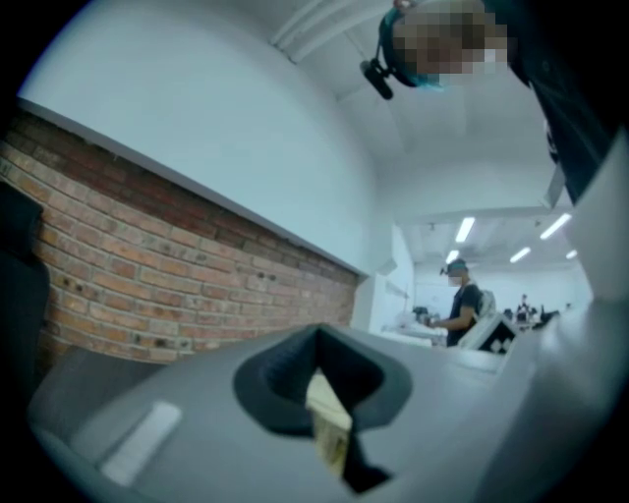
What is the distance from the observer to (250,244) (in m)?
0.648

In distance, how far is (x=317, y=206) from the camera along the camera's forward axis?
0.833m

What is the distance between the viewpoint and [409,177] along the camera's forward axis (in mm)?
1574

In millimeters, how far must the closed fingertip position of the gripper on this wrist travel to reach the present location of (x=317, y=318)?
991

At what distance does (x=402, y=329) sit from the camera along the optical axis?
2.106 metres

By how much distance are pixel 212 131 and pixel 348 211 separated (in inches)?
38.63

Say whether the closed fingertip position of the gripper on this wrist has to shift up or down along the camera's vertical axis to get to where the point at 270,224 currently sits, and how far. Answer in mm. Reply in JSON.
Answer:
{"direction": "up", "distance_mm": 170}

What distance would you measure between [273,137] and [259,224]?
43.7 cm

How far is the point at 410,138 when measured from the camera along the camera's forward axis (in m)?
1.582

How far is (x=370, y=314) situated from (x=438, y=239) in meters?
3.719

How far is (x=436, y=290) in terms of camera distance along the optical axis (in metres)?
2.840

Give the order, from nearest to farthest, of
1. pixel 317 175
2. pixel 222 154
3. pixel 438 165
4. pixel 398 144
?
pixel 222 154
pixel 317 175
pixel 438 165
pixel 398 144

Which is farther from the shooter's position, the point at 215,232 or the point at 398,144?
the point at 398,144

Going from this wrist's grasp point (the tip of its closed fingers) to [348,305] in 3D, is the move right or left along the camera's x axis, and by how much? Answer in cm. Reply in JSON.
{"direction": "right", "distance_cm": 30.1}

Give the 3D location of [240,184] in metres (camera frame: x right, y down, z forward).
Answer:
(-0.281, -0.249, 0.486)

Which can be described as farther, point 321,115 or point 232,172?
point 321,115

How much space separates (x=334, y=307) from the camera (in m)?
1.167

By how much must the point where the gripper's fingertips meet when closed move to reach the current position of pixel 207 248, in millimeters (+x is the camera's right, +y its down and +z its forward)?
(-432, -66, 395)

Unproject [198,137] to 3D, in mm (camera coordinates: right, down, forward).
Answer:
(-404, -392, 349)

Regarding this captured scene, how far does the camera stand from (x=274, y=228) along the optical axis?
0.658 metres

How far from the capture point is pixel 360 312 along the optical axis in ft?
4.580

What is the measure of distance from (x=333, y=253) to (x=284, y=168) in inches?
22.55

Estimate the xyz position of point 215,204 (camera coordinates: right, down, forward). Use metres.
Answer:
(-0.413, -0.191, 0.527)

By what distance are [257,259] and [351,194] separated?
0.933 meters

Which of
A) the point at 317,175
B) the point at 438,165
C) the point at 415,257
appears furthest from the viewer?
the point at 415,257

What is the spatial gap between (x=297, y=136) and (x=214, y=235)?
0.695 m

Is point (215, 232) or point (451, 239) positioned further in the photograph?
point (451, 239)
